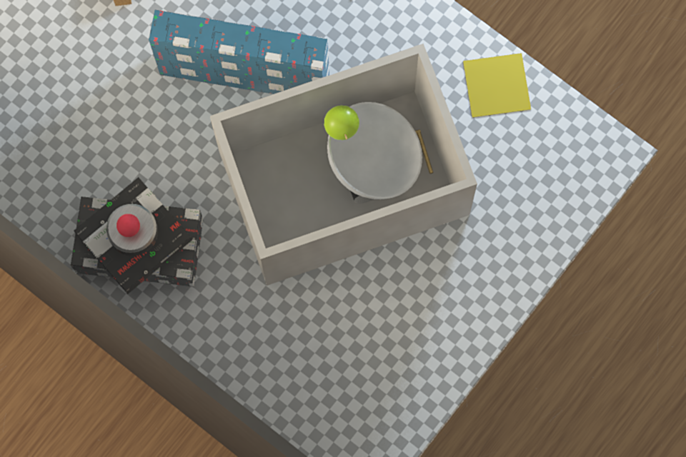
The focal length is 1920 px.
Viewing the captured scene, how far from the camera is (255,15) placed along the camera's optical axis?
348.9 centimetres

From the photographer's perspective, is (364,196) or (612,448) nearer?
(364,196)

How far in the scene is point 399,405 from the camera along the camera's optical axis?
3.325 m

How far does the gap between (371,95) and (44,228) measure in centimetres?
62.3

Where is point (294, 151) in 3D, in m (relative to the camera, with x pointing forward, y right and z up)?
(3.427, -0.087, 0.138)

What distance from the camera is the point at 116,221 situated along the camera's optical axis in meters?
3.264

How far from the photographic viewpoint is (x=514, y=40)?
413.2 centimetres

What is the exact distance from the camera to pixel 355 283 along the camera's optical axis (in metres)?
3.375

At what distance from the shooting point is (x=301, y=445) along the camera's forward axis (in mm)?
3311

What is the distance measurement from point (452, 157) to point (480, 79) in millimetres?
249

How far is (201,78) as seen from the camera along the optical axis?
135.46 inches

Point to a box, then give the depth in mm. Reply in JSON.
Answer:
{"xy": [139, 264], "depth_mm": 3282}

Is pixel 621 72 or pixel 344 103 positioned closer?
pixel 344 103

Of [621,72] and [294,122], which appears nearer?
[294,122]

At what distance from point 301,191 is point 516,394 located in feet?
2.643

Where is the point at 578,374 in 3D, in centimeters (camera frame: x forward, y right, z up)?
(396.6, 48.5, -30.1)

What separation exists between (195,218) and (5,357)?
83.8cm

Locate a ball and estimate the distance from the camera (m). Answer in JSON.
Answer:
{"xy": [128, 225], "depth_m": 3.222}

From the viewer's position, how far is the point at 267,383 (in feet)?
10.944
